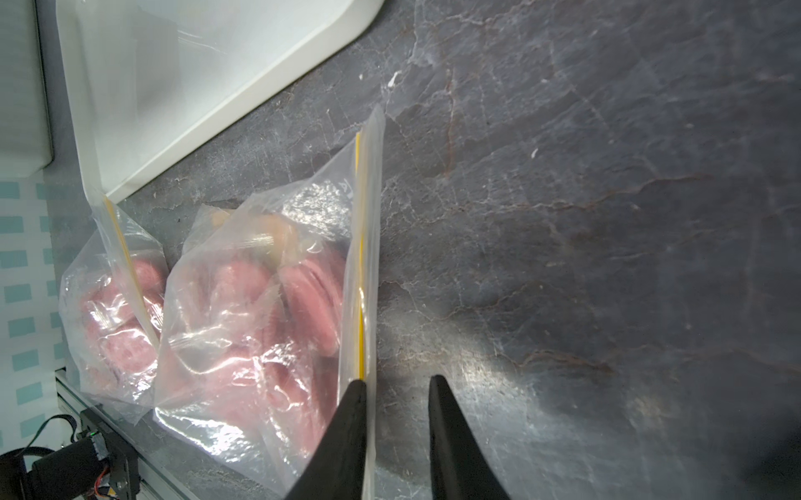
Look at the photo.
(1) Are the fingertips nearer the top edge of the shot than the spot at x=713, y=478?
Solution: Yes.
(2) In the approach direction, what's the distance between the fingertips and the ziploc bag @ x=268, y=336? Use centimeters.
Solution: 4.6 cm forward.
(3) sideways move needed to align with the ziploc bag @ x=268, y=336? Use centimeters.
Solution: That's 6.6 cm to the left.
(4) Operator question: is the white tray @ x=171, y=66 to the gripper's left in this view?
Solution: Yes
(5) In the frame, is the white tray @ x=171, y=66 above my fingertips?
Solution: Yes.
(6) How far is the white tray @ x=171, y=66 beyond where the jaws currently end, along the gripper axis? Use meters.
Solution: Close to 0.203 m.
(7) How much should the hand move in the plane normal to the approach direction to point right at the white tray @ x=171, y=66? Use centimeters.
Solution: Move the gripper 18.6 cm to the left and 10.5 cm up.
